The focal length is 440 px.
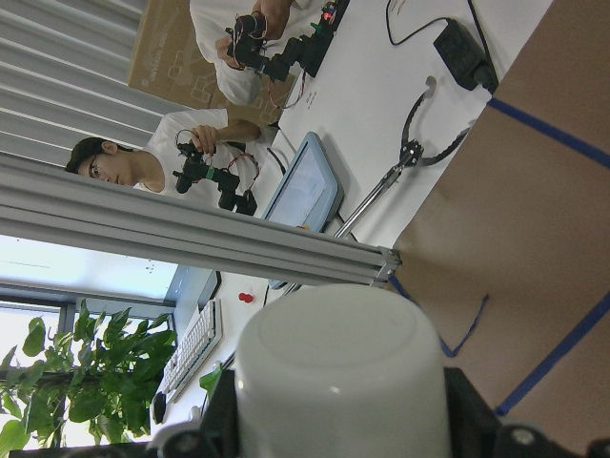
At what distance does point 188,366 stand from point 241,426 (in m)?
1.31

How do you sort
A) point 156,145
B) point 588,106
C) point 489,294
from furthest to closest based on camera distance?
1. point 156,145
2. point 489,294
3. point 588,106

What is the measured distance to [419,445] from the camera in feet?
0.36

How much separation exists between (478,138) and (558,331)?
228mm

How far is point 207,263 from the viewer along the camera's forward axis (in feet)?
1.55

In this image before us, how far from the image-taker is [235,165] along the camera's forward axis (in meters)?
1.25

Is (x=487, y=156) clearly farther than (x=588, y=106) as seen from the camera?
Yes

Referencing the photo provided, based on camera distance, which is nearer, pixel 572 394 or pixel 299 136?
pixel 572 394

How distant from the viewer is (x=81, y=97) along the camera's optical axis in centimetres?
305.1

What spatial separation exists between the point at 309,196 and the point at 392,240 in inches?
9.79

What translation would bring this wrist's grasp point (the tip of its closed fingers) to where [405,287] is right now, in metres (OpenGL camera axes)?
(0.113, -0.016, -0.400)

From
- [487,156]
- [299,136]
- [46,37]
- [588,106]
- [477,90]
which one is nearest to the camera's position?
[588,106]

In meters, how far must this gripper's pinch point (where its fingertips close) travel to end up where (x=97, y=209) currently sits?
0.32

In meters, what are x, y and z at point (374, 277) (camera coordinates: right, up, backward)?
(0.086, -0.062, -0.568)

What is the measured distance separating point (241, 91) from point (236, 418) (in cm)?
144.9

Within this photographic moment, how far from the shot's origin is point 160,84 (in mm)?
2687

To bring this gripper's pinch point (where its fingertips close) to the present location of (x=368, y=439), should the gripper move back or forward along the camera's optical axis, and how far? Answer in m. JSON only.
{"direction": "back", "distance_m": 0.059}

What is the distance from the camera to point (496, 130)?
0.49 m

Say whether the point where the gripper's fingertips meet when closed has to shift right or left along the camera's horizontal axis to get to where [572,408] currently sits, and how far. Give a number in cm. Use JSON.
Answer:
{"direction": "right", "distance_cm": 21.1}

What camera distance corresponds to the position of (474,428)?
11.8cm

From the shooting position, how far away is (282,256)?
49.9cm

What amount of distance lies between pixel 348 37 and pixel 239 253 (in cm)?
67.3

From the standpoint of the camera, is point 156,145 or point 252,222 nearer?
point 252,222

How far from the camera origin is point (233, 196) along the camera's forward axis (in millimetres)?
1218

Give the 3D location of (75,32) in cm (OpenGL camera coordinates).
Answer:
(-148.7, 126.1, -283.8)

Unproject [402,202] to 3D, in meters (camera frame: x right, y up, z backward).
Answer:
(0.153, 0.042, -0.710)

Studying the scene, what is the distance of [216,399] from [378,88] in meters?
0.78
